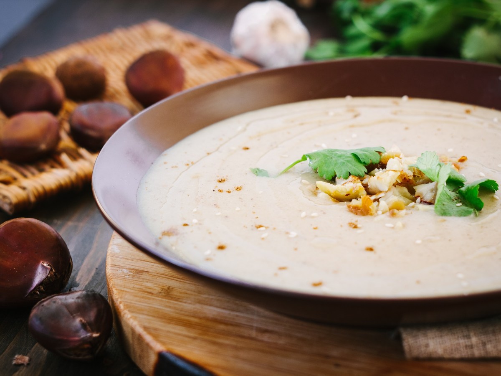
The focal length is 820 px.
the glossy brown chestnut located at column 72, row 323 observed depth (millimeters) ... 284
the glossy brown chestnut located at column 72, row 323 width (real) (millimeters) ... 29
real length of the green herb garnish located at column 335, row 162 (millimeters) ... 52
